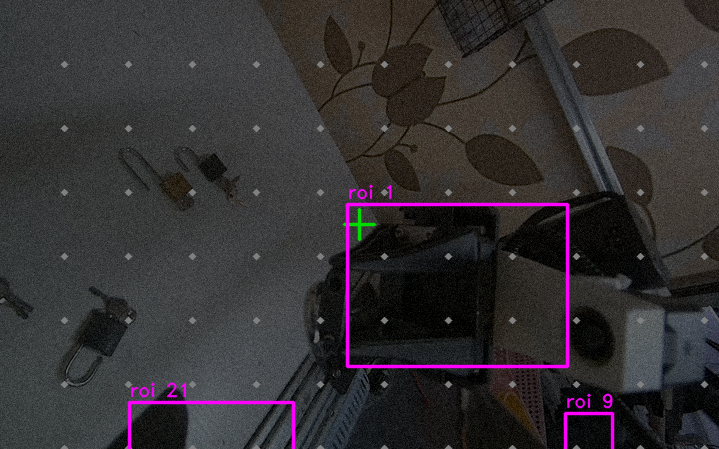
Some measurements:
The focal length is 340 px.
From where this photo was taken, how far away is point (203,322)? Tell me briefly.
About 38.9 centimetres.
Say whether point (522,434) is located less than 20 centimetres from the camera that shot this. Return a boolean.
True
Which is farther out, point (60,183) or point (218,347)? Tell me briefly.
My answer is point (218,347).
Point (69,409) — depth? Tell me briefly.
Looks like 27.3 centimetres.
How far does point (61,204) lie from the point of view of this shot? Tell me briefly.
30.9 centimetres or so.
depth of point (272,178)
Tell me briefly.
About 55.4 centimetres from the camera.
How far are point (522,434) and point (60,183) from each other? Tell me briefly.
41.8 centimetres or so.
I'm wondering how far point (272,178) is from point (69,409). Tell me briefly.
About 37.2 centimetres, straight-line.
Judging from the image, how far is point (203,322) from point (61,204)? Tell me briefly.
Close to 18.6 centimetres.
